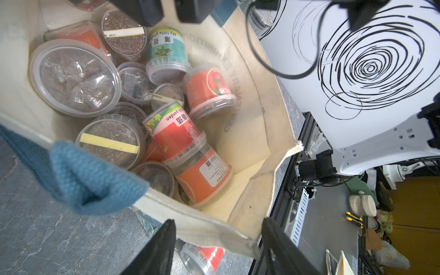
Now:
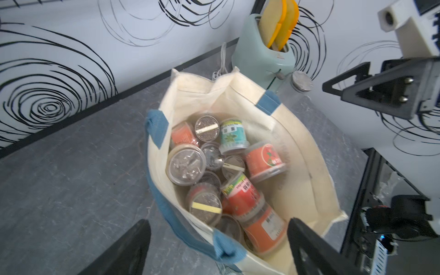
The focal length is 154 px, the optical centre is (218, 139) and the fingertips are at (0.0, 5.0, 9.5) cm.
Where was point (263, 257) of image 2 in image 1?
[198, 208]
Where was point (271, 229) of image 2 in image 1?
[212, 174]
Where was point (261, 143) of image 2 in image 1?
[207, 66]
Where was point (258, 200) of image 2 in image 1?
[197, 138]
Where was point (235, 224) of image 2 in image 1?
[166, 174]
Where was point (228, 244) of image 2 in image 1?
[96, 172]
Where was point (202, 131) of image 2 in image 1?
[116, 35]
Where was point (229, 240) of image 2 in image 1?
[100, 164]
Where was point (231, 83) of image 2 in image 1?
out of view
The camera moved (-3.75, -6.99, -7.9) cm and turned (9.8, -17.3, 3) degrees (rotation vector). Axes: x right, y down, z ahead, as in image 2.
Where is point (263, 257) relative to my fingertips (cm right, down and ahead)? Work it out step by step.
Same point in image 1: (198, 208)
Lens distortion: small
Without the rotation = (198, 208) rotated by (-9.8, 17.3, -3) degrees = (250, 244)
Parallax in x = 250 − 263 = -13 px
Pixels from centre = 250 − 218 = 32 px
Depth = (focal length × move right − pixels from centre × move ahead) ÷ parallax = (154 × (-3.75) − 32 × (-7.9)) ÷ (-13) = (-577.5 − (-252.8)) ÷ (-13) = -324.7 ÷ (-13) = 25.0 cm
Right of the camera ≈ 7.3 cm
Down from the camera ≈ 18.1 cm
Offset = (right, down, depth) − fingertips = (7.3, 18.1, 25.0) − (0.0, 5.0, 9.5) = (7.3, 13.1, 15.5) cm
Would closing now pinch that exact spot? no
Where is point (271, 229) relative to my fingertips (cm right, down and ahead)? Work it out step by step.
Same point in image 1: (212, 174)
Lens distortion: small, but non-square pixels can throw off triangulation
Depth by eye ≈ 26.5 cm
Right of the camera ≈ 9.2 cm
Down from the camera ≈ 14.6 cm
Offset = (right, down, depth) − fingertips = (9.2, 14.6, 26.5) − (0.0, 5.0, 9.5) = (9.2, 9.6, 17.0) cm
Would closing now pinch that exact spot? no
